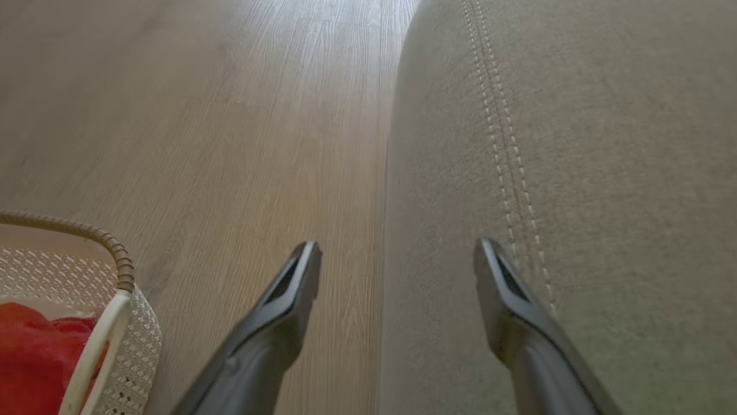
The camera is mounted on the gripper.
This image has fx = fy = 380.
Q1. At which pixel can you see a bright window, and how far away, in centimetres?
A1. I can't spot any bright window.

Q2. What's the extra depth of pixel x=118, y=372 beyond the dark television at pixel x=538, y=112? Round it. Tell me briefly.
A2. I can't answer that: there isn't a dark television in the photo.

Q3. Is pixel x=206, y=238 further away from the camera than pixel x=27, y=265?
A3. Yes

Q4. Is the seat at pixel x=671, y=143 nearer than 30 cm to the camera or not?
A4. Yes

